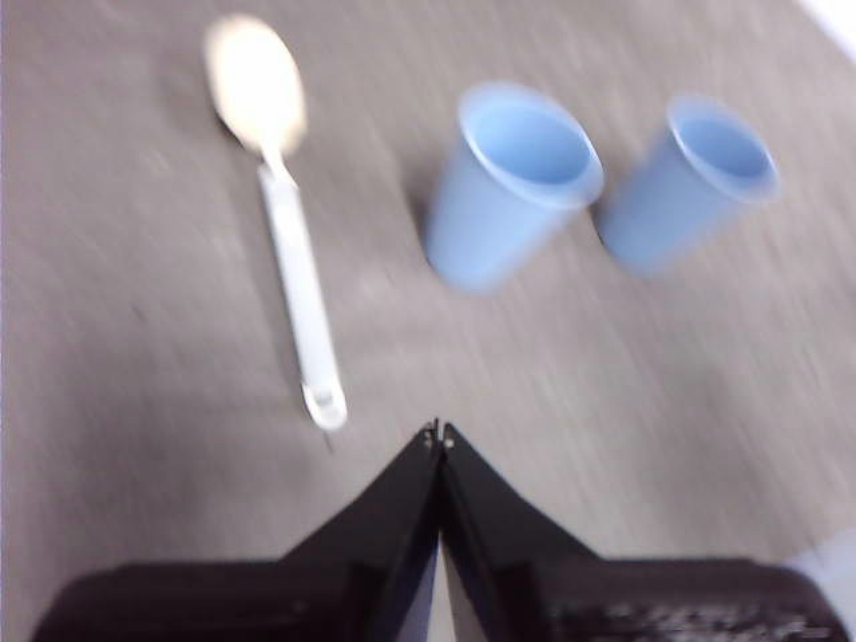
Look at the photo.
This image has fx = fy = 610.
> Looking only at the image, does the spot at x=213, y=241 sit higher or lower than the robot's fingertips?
higher
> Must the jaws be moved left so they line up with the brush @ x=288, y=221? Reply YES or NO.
YES
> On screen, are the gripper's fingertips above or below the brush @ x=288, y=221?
below
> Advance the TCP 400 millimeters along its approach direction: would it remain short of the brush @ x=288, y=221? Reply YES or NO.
NO
